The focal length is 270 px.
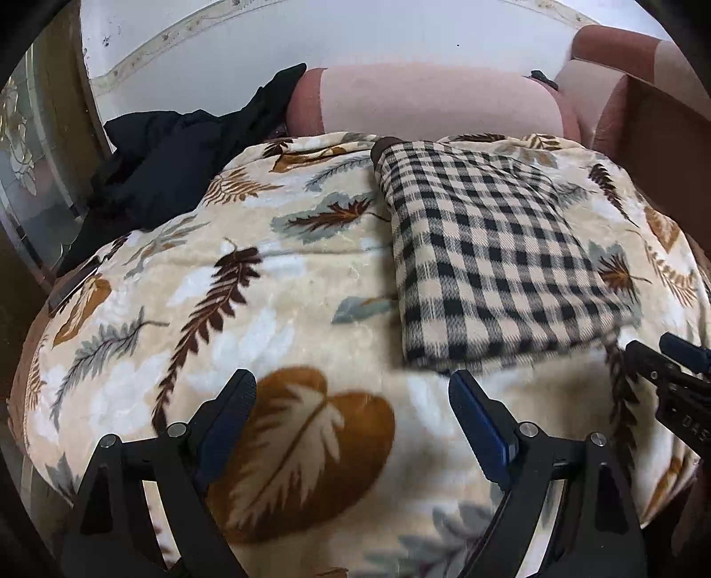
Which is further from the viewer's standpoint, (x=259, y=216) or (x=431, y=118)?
(x=431, y=118)

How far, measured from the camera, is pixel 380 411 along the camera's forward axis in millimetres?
167

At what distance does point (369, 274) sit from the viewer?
25.3 cm

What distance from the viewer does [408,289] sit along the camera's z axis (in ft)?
0.593

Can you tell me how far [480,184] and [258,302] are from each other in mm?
256

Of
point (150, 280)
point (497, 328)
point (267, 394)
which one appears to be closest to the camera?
point (497, 328)

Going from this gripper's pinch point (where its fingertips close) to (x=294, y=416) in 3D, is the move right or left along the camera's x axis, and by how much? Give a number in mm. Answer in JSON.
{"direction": "left", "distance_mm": 40}

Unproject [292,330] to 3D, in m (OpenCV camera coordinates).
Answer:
(-0.051, 0.028, 0.219)

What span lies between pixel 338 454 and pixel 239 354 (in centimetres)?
11.4

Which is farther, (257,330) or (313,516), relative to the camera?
(257,330)

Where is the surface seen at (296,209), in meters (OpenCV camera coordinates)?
(-0.082, -0.123, 0.367)

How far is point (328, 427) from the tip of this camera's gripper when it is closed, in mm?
60

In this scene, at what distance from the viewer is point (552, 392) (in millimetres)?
151

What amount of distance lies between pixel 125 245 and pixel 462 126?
0.770m

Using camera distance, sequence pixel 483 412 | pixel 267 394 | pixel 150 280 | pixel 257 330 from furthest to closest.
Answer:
1. pixel 150 280
2. pixel 257 330
3. pixel 267 394
4. pixel 483 412

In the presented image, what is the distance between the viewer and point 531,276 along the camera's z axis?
192mm

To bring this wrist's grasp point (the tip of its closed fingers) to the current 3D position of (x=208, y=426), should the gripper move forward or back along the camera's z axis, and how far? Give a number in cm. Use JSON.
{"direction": "back", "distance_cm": 5.9}

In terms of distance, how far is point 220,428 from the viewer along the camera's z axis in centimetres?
7.6

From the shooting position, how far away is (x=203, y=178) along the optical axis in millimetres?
431

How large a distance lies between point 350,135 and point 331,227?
35.6 centimetres

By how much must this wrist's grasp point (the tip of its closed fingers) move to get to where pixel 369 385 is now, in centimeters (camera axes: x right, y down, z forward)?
(1.0, 2.6, 5.0)

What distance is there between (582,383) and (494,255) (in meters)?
0.127

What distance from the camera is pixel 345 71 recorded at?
1.672 ft

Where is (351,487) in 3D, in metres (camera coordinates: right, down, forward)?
(-0.002, 0.113, 0.134)

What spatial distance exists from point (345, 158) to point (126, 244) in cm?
46.8

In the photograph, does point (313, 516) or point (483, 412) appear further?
point (313, 516)

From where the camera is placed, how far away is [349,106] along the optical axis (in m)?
0.515
